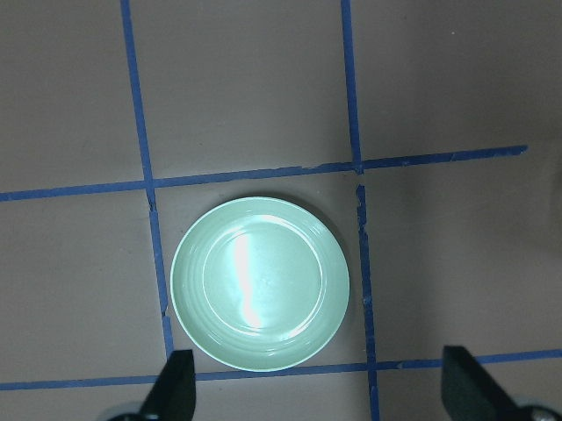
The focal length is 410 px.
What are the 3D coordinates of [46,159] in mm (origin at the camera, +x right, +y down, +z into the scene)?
(-279, -60, 476)

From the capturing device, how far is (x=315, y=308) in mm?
474

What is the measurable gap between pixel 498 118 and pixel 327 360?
339 millimetres

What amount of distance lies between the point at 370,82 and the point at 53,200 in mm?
393

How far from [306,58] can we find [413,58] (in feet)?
0.380

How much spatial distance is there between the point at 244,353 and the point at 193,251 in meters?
0.136

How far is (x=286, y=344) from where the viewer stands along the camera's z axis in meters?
0.480

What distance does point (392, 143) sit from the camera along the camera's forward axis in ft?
1.493

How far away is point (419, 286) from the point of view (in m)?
0.473

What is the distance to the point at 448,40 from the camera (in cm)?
44.0

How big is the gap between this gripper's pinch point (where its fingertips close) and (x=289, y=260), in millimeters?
312

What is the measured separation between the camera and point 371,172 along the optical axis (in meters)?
0.460

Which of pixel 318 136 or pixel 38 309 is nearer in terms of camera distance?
pixel 318 136

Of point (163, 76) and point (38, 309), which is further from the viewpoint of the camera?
point (38, 309)

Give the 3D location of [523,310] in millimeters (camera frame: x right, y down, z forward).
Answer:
(278, 118, 471)

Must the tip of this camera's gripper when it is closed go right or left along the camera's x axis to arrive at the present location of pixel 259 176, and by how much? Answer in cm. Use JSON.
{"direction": "left", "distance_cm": 4.1}

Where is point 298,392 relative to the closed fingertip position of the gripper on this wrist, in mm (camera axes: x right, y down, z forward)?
(4, 165, 335)

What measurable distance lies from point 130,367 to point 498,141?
1.670 ft

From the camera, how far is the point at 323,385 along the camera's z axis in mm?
493

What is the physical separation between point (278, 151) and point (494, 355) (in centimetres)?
35.0

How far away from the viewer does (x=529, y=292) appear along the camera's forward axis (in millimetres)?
468

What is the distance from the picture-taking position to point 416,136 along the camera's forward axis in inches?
17.84

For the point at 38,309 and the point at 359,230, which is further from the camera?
the point at 38,309

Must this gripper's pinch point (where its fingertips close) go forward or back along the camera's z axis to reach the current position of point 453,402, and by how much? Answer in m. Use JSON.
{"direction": "back", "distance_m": 0.021}

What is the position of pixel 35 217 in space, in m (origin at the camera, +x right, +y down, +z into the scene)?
(-0.299, 0.010, 0.486)
